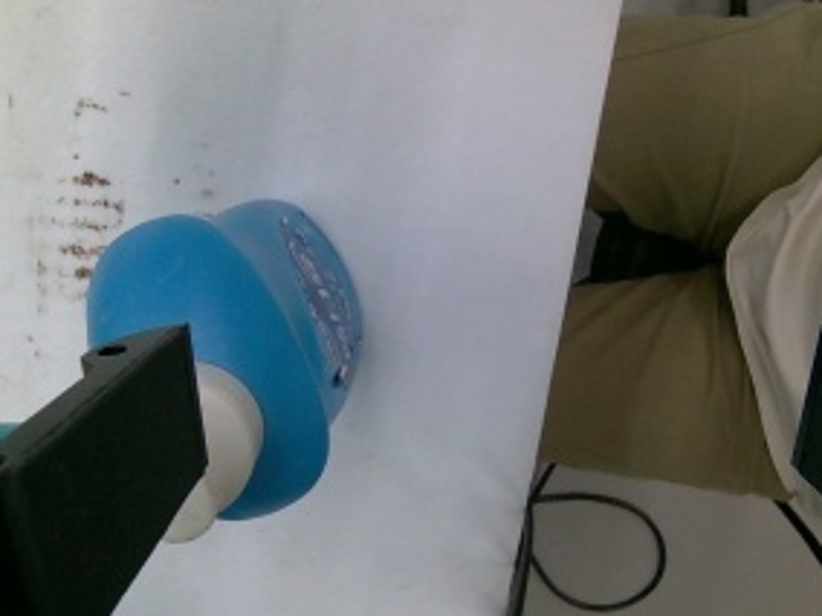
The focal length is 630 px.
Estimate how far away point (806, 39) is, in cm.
42.0
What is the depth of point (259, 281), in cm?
16.0
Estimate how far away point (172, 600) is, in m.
0.348
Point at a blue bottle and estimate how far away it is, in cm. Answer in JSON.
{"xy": [241, 273], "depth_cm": 15.8}
